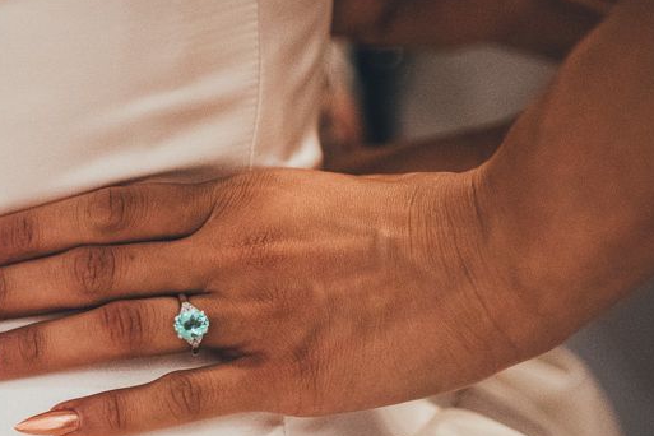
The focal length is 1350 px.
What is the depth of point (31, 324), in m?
0.411
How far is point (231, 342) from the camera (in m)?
0.418
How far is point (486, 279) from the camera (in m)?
0.401
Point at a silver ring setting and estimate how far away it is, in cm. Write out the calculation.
Location: (190, 324)
Edge pixels: (181, 293), (196, 353)
Size in the image = √((196 - 181)² + (353 - 293)²) = 62 px
Physical size ≈ 1.9 cm
Distance = focal length × physical size / size in the image = 1350 × 1.9 / 62 = 41.4 cm
